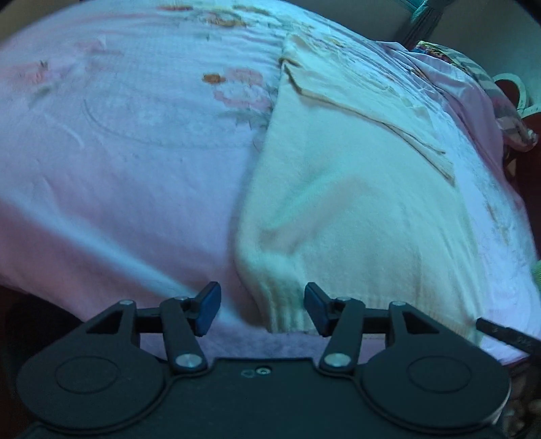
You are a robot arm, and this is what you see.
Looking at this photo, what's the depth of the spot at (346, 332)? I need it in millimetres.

74 millimetres

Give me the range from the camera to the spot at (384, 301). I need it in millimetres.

191 millimetres

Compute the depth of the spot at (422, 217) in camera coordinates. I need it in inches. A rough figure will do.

10 inches

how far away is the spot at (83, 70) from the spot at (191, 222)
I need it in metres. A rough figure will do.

0.28 metres

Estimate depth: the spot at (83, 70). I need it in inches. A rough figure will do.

8 inches

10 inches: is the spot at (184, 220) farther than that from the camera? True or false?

false

